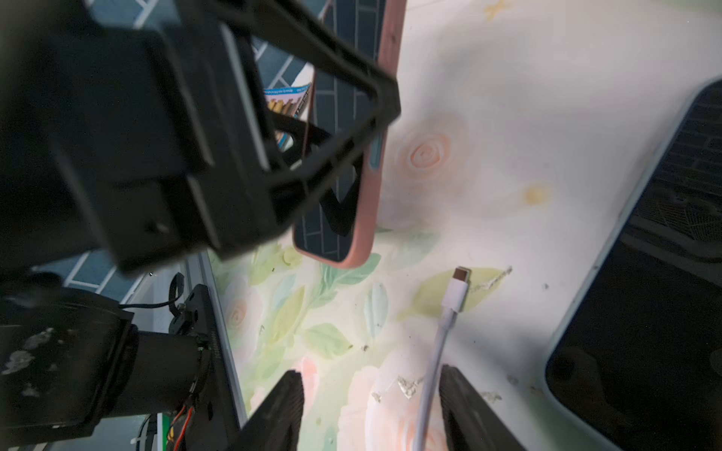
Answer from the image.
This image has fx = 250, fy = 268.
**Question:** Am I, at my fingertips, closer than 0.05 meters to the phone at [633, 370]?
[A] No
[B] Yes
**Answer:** A

